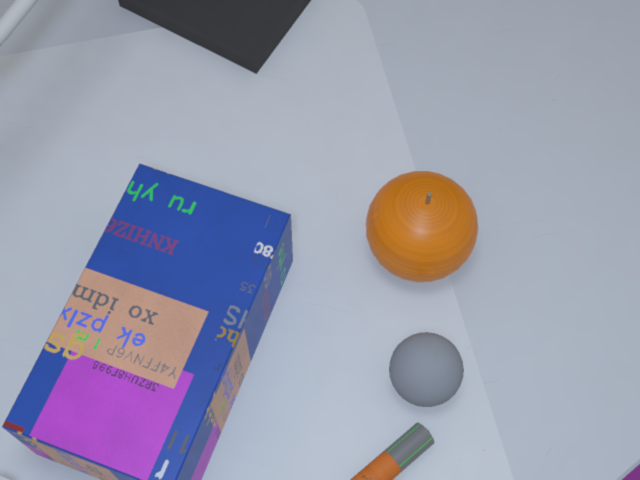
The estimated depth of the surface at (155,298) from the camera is 46.4 cm.
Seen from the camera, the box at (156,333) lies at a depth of 45.6 cm.
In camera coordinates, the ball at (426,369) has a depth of 47.4 cm.
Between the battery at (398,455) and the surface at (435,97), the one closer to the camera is the battery at (398,455).
